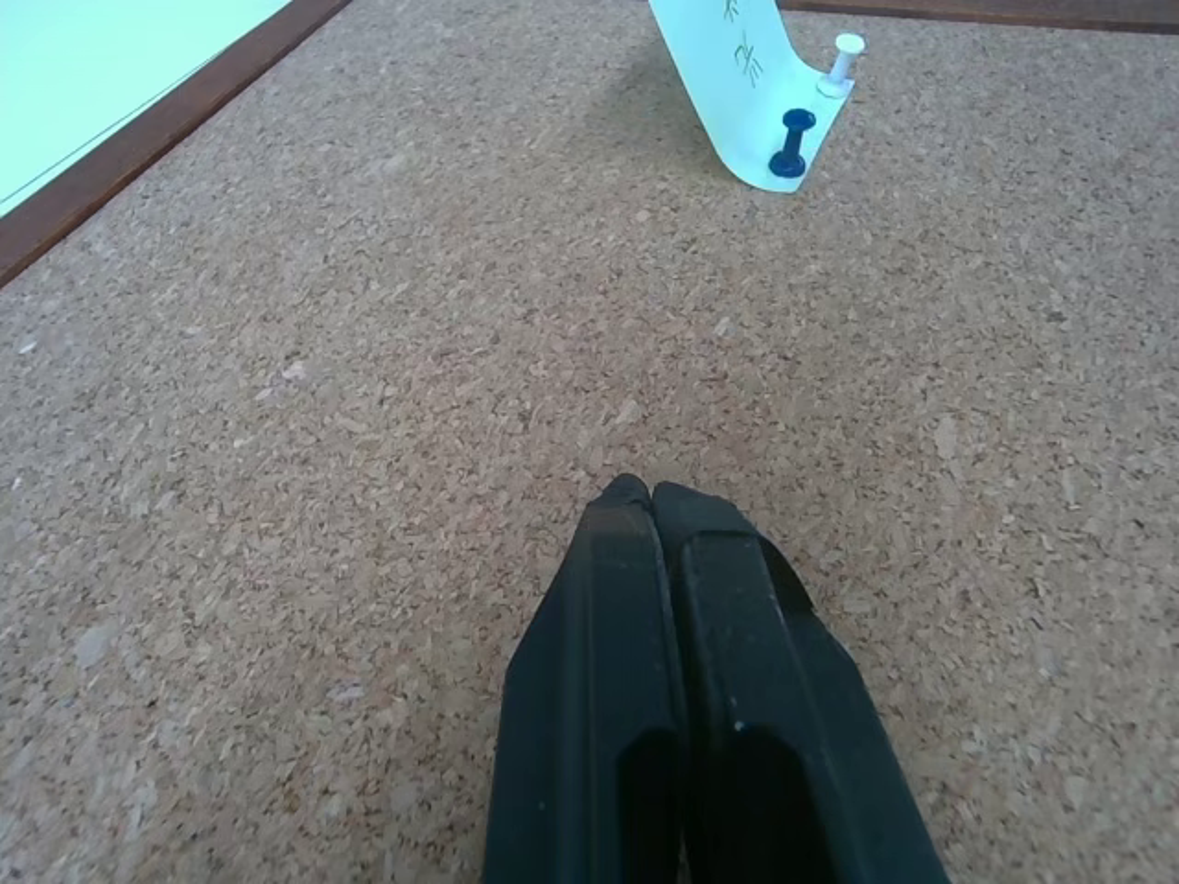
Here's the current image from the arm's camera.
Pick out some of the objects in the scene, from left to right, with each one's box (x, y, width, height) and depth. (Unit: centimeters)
1. white paper sheet: [650, 0, 197, 192], 15.6 cm
2. dark blue push pin: [768, 109, 48, 70], 15.4 cm
3. white push pin: [818, 33, 48, 65], 17.2 cm

